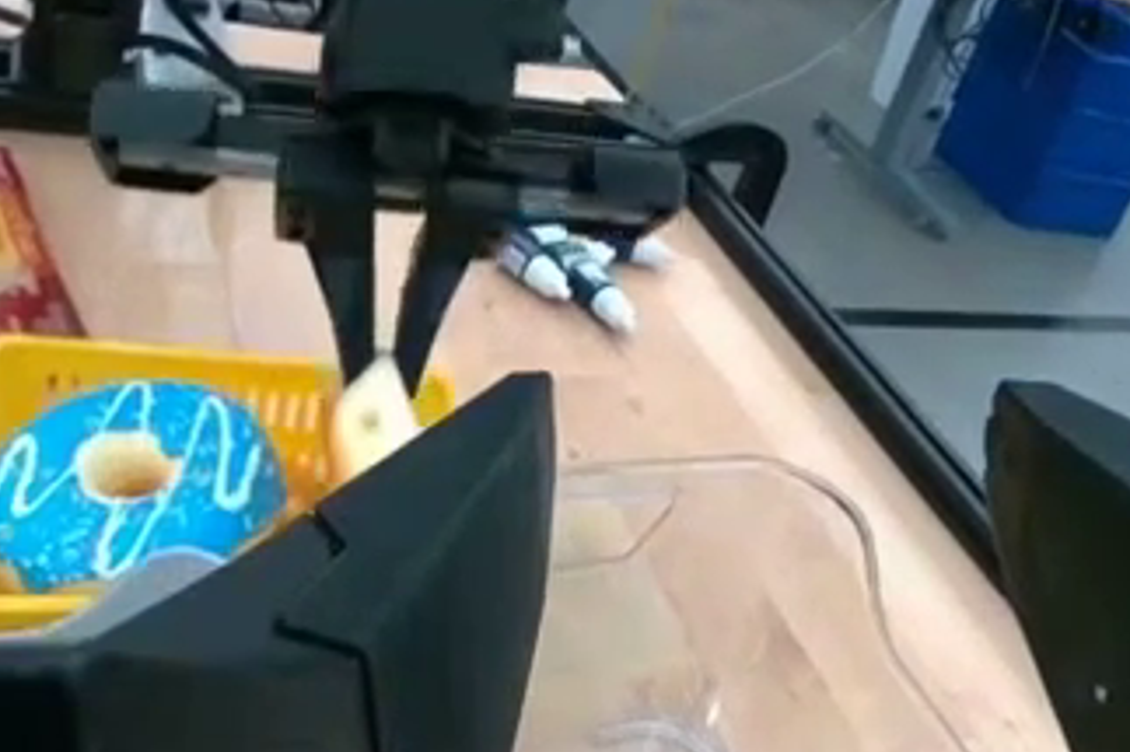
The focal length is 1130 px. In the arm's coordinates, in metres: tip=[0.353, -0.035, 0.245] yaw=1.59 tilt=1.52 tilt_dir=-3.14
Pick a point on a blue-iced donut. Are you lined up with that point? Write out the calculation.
Blue-iced donut: pixel (134, 477)
Where the gripper would land, going straight down: below the image
Offset right in the image ≈ -0.123 m
Offset up in the image ≈ 0.183 m
Image right, in the arm's axes = (cos(yaw), sin(yaw)) = (cos(1.59), sin(1.59)) = (-0.019, 1.000)
Image up, in the arm's axes = (-sin(yaw), cos(yaw)) = (-1.000, -0.019)
Move = offset right × image right + offset up × image up = -0.123 × (-0.019, 1.000) + 0.183 × (-1.000, -0.019) = (-0.181, -0.126) m
Goal = tip + move = (0.353, -0.035) + (-0.181, -0.126) = (0.172, -0.161) m
Length of the move = √((-0.181)² + (-0.126)²) = 0.221 m
Lined up (within 0.02 m)? 0.221 ≥ 0.02, so no
